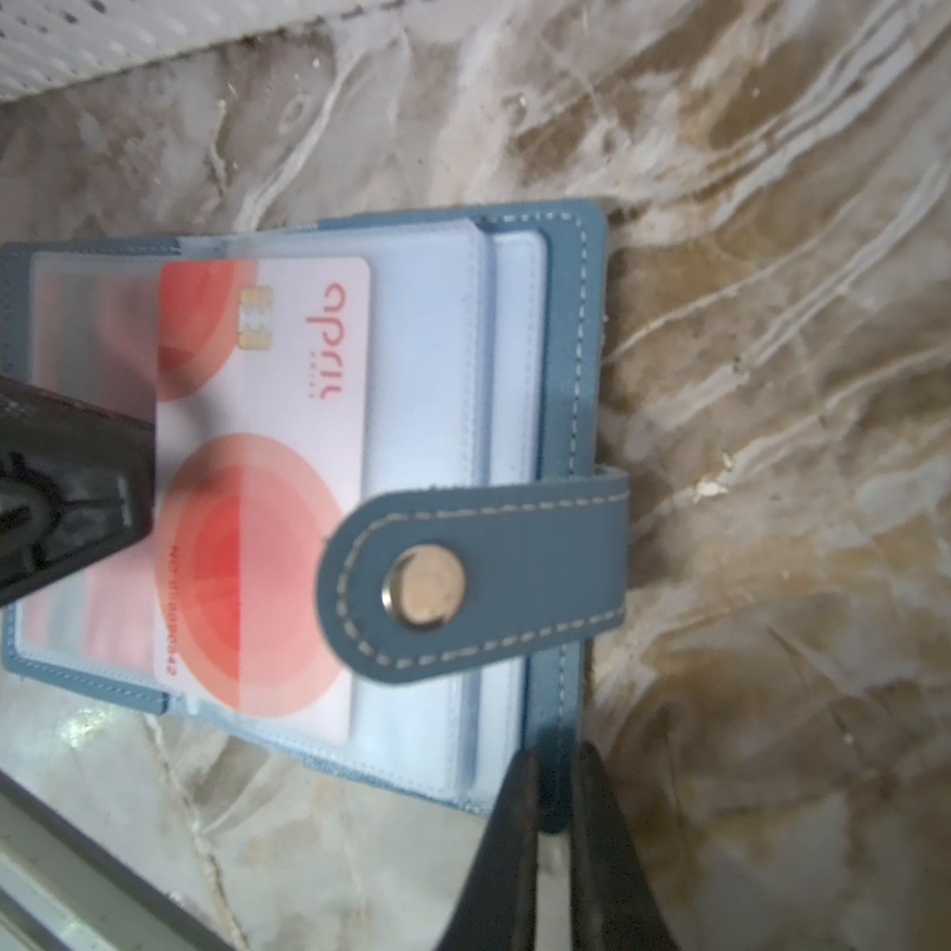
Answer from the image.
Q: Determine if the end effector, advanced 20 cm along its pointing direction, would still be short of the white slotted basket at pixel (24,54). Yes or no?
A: no
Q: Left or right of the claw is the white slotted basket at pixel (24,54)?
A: left
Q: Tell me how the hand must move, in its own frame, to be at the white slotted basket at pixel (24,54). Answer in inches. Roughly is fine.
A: left 5 in, then up 4 in, then forward 4 in
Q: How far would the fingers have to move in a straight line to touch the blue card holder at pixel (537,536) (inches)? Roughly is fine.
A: 2 in
